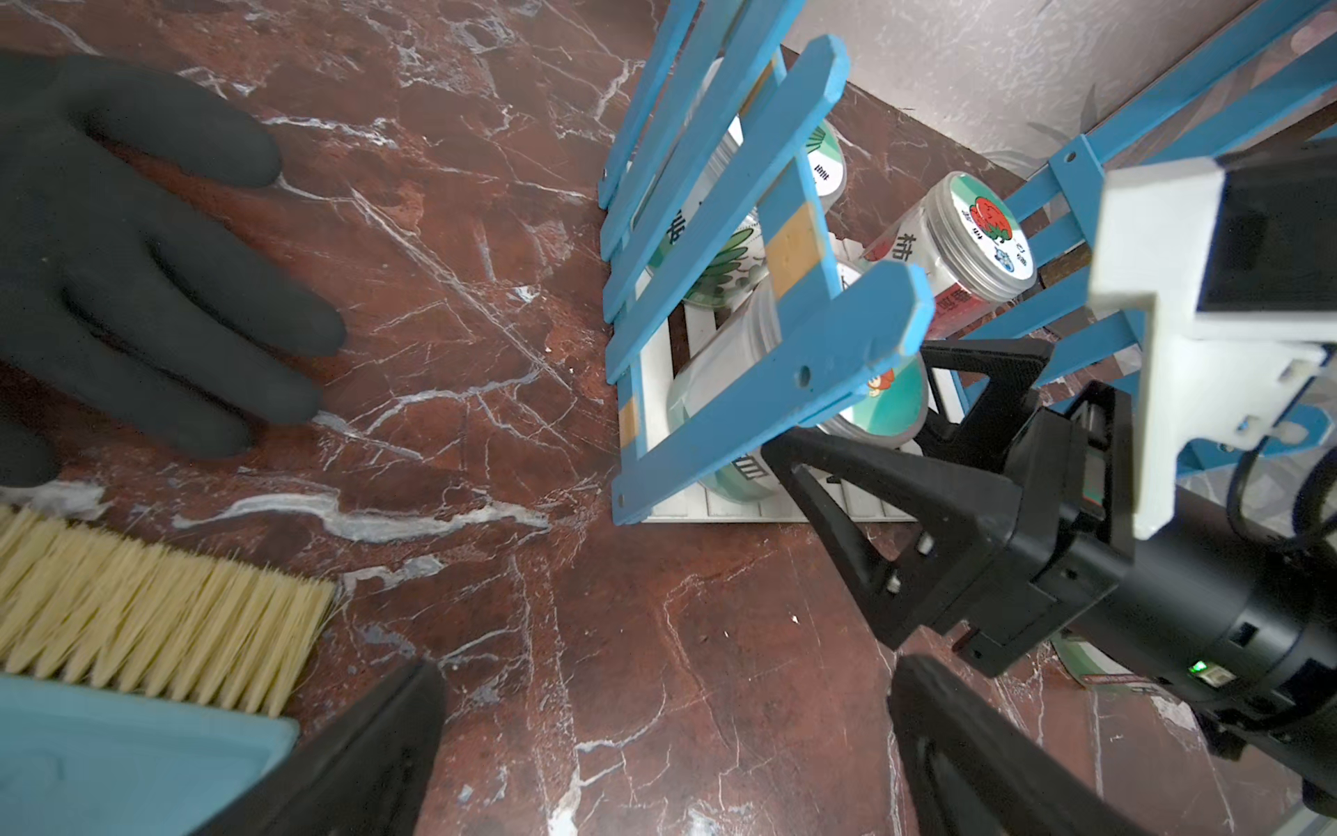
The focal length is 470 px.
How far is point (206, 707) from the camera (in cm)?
14.1
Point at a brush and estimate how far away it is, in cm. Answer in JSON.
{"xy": [132, 616], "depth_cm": 14.1}
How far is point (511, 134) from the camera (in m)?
0.287
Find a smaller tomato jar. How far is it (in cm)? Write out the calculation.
Pixel: (958, 233)
Edge pixels: (909, 210), (996, 307)
Size in pixels = sqrt((996 - 909)**2 + (307 - 210)**2) = 130 px
Actual size ~ 7.9 cm
Depth = focal length * actual size / size in pixels = 470 * 7.9 / 130 = 28.6 cm
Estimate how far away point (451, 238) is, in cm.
24.4
